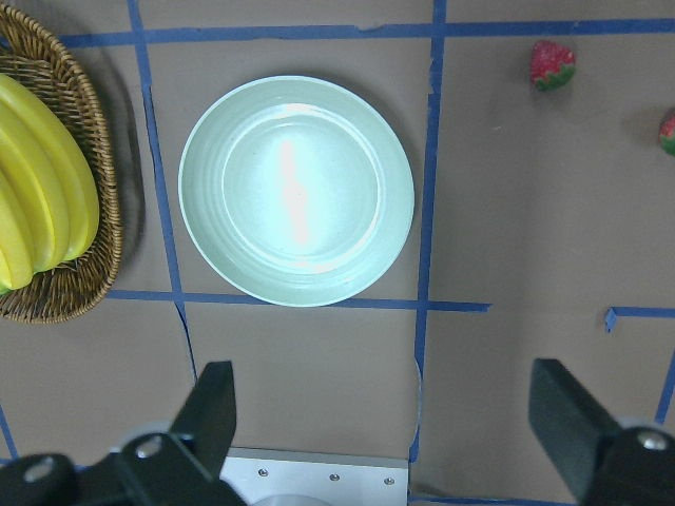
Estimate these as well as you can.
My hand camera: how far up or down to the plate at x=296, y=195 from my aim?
3.1 centimetres up in the wrist view.
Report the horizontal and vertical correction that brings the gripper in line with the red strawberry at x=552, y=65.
You'd go 13.0 centimetres right and 12.8 centimetres up.
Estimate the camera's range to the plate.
Roughly 42.4 centimetres.
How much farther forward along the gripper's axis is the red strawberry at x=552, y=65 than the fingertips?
That'd be 22.4 centimetres.
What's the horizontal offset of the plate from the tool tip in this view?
Close to 6.0 centimetres left.
